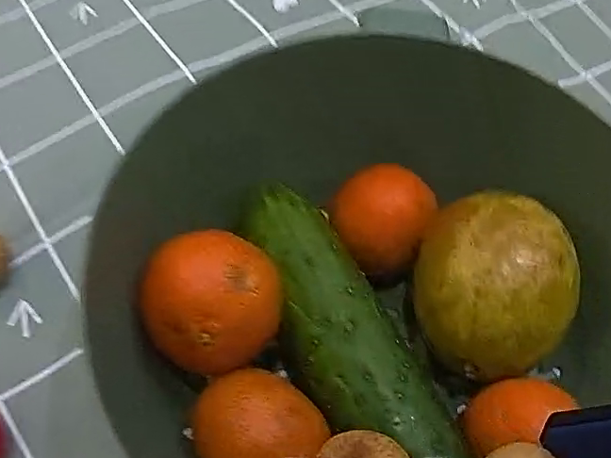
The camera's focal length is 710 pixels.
Q: If the robot picked up the large yellow-green fruit at pixel x=496, y=284, would it need to carry it left or right to reach the cucumber?
A: left
Q: Is the large yellow-green fruit at pixel x=496, y=284 sitting left or right of the green bowl at pixel x=330, y=105 in the photo?
A: right
Q: In the image, to move the cucumber to the green bowl at pixel x=330, y=105, is the direction down or up?
A: up
Q: Is the large yellow-green fruit at pixel x=496, y=284 too wide to fit in the gripper, which opens to 30 millimeters? Return a boolean.
A: True
Q: Toward the large yellow-green fruit at pixel x=496, y=284, does the green bowl at pixel x=330, y=105 need to move up or down in the image?
A: down
